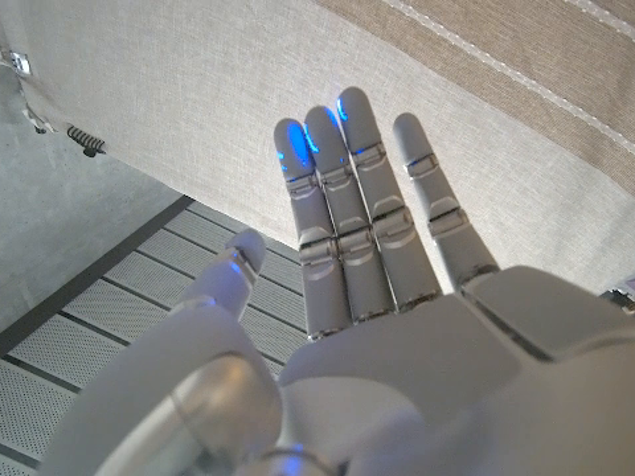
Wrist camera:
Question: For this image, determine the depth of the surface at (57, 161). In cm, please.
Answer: Somewhere near 114.0 cm.

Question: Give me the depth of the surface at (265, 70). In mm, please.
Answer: Close to 646 mm.

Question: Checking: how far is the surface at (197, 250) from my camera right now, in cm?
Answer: Maybe 172.5 cm.

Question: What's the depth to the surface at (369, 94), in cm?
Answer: I'd estimate 59.6 cm.

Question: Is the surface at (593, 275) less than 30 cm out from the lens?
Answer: Nope.

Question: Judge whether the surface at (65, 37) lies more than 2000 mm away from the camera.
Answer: Nope.

